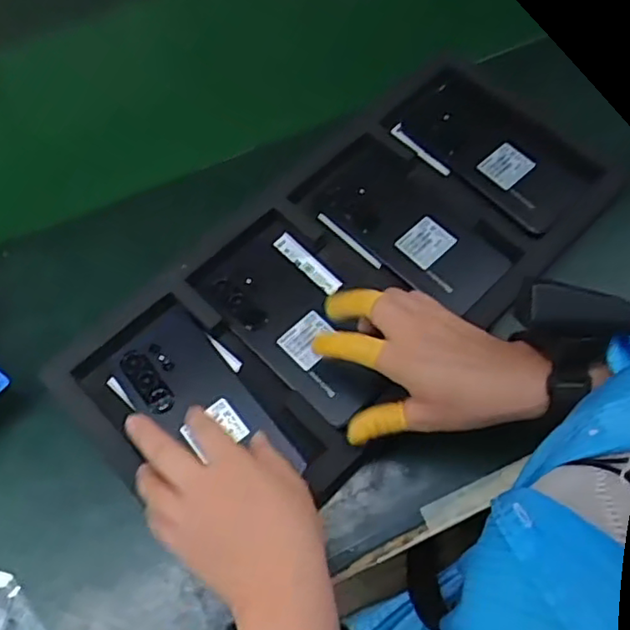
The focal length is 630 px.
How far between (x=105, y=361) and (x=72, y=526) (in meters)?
0.127

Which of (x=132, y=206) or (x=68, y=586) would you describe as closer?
(x=68, y=586)

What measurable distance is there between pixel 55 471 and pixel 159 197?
25.1 centimetres

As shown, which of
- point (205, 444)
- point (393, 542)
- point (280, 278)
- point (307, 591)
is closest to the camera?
point (307, 591)

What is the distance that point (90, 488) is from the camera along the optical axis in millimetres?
487

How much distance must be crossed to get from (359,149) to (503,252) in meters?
0.158

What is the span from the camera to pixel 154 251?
582mm

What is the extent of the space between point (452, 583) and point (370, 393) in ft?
0.652

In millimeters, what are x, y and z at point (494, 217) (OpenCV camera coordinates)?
(154, -84, 546)

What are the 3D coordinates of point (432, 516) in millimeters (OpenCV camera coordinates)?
(86, 148, 466)

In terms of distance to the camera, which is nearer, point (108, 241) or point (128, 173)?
point (108, 241)

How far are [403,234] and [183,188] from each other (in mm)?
205

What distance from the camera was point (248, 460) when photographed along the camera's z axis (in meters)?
0.389

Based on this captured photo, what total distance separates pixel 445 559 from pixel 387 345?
0.252 metres

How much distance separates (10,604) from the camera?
0.448 metres

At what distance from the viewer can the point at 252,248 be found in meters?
0.551

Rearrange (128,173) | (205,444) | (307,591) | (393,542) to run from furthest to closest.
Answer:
1. (128,173)
2. (393,542)
3. (205,444)
4. (307,591)

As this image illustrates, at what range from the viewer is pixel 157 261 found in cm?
58.0

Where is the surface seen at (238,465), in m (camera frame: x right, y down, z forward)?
(-0.046, 0.091, 0.383)

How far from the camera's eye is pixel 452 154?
0.582 meters

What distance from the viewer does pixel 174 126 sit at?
1.281 m

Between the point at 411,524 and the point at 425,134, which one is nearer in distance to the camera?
the point at 411,524

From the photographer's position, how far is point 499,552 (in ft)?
0.916
